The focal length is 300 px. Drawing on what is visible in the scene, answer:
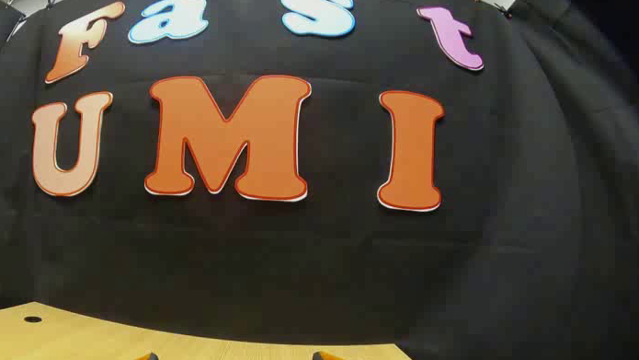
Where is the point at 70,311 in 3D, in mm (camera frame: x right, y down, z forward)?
(-694, 409, 536)

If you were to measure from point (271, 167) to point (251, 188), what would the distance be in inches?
2.62

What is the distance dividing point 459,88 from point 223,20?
60.2 centimetres

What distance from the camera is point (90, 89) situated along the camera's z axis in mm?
564

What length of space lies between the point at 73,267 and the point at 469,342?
3.757 ft

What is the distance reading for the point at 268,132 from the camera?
24.09 inches

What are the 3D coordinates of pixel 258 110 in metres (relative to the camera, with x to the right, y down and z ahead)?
(-0.120, -0.171, 0.608)

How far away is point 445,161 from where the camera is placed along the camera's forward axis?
2.180ft

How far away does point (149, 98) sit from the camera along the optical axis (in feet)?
1.913

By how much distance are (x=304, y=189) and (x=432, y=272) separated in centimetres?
39.5

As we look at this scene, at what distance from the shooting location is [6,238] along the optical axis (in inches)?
17.60

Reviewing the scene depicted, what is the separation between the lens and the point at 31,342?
29.5 cm

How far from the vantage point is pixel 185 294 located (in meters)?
0.597

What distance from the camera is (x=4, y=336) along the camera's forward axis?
25.6cm

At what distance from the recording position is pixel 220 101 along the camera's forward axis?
0.601 meters

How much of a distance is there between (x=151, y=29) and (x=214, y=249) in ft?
2.179

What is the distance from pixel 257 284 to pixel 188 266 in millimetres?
169

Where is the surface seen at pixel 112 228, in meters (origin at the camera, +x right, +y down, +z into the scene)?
(-0.489, 0.119, 0.573)
